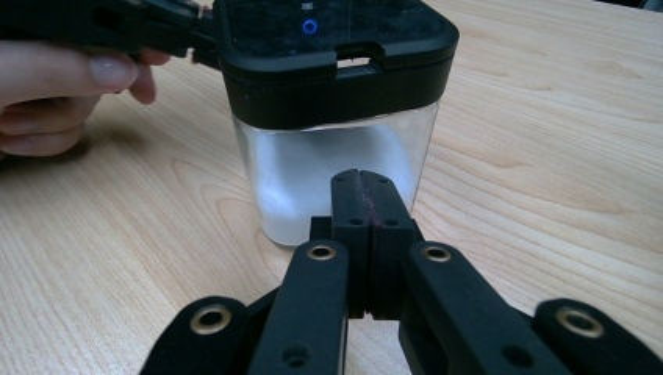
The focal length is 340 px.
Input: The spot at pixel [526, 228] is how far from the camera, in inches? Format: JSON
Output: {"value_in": 6.2}
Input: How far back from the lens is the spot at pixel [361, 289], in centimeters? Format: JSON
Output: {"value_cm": 8.1}
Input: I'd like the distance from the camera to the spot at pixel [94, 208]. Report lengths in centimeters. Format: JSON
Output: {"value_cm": 16.8}
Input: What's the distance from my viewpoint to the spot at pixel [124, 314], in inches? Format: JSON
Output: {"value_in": 5.1}
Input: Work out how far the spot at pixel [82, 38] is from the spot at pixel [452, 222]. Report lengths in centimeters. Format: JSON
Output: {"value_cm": 18.1}
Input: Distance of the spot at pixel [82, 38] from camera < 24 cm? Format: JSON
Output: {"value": true}
